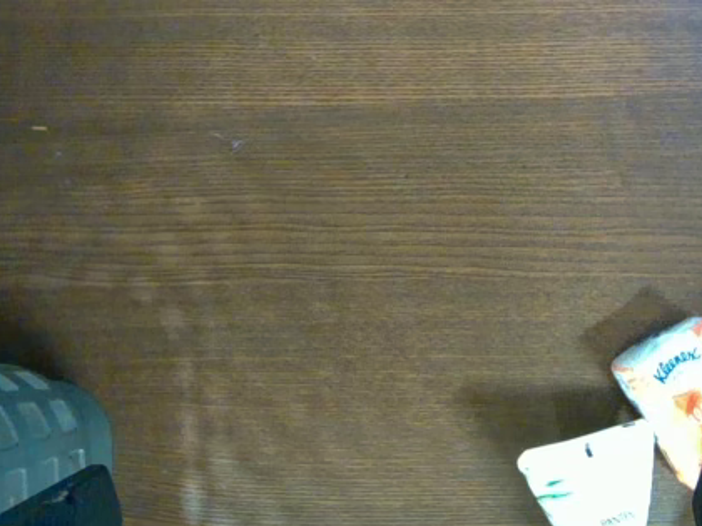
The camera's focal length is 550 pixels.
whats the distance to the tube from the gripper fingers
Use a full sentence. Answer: The distance separating the tube from the fingertips is 0.201 metres.
